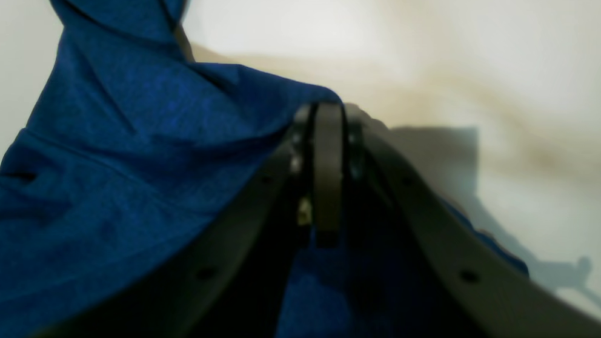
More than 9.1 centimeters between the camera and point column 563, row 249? Yes.
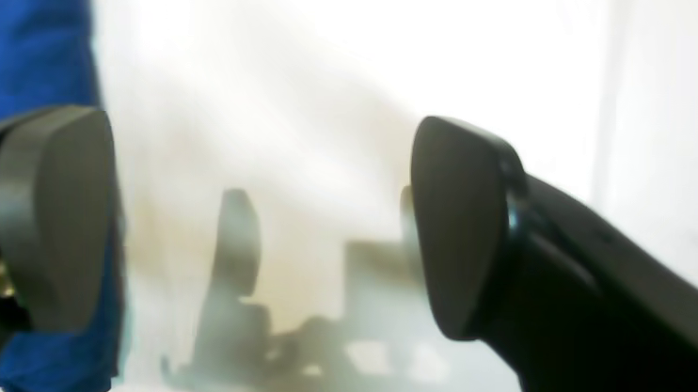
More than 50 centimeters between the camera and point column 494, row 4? No.
